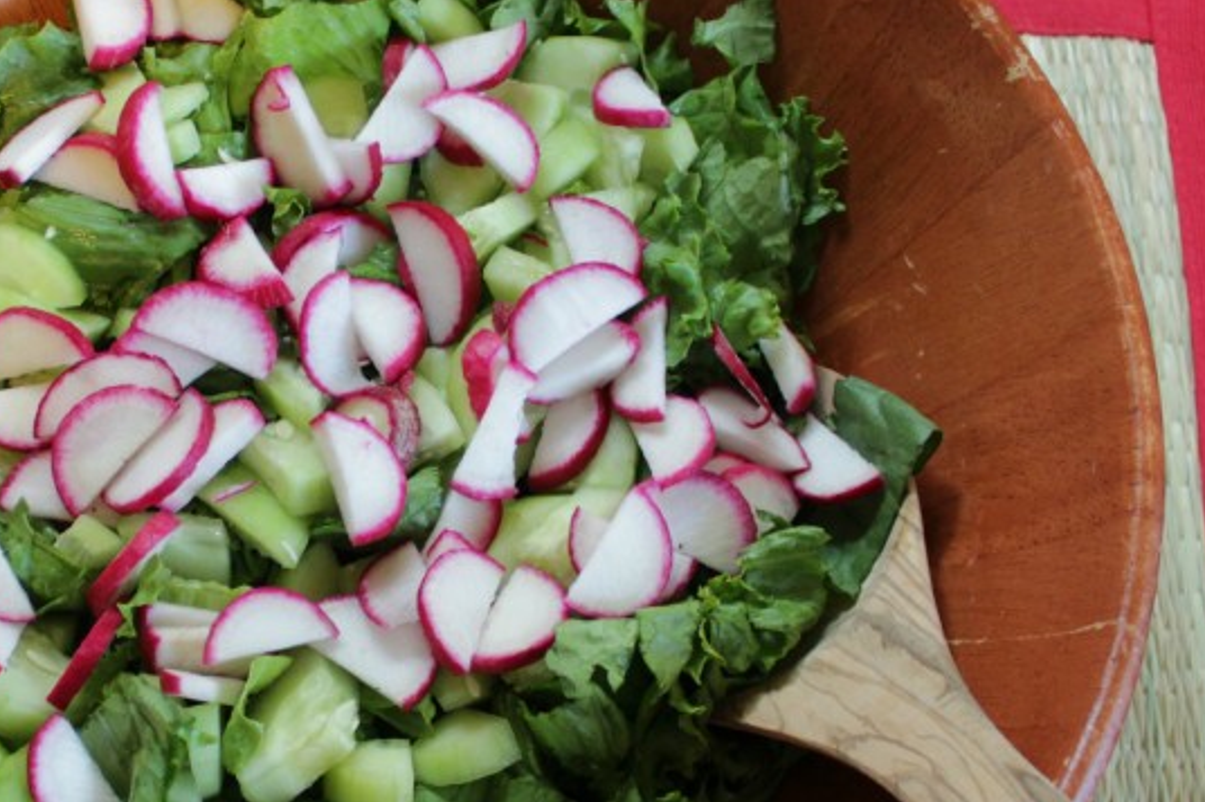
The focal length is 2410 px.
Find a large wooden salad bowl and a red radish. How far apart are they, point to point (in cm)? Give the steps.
Large wooden salad bowl: pixel (891, 311), depth: about 58.5 cm
Red radish: pixel (569, 311), depth: about 55.9 cm
Difference across the image: about 8.1 cm
Depth difference = 58.5 - 55.9 = 2.6 cm
Distance = sqrt(difference across the image^2 + depth difference^2) = sqrt(8.1^2 + 2.6^2) = 8.5 cm
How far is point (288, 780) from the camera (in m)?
0.537
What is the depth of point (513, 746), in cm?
54.7
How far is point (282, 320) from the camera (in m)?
0.585
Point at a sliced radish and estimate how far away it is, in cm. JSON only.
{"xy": [212, 326], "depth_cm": 57.2}
